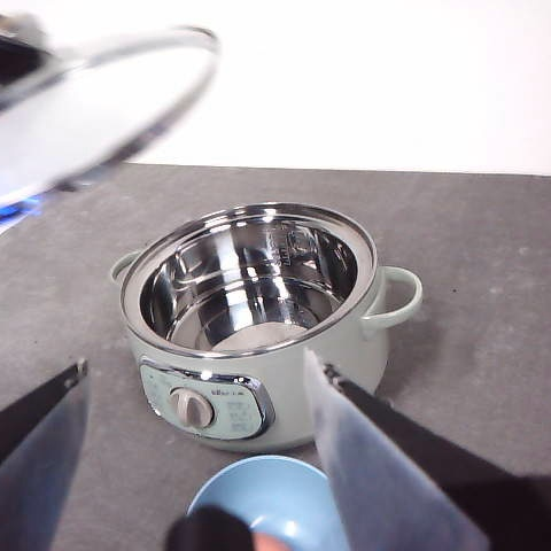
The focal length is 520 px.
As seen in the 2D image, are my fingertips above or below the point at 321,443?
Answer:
The fingertips appear above the point at 321,443 in the 2D image.
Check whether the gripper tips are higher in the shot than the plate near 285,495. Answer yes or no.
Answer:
Yes.
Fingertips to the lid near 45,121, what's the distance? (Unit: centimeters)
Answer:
21.5 cm, roughly.
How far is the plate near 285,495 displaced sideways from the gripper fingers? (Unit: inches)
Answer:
Roughly 2.6 in to the right for the plate near 285,495.
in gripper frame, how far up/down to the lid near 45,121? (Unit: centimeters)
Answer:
In the gripper's frame, the vertical correction needed to align with the lid near 45,121 is 4.7 cm up.
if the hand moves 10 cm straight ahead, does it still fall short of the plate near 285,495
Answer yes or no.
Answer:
Yes
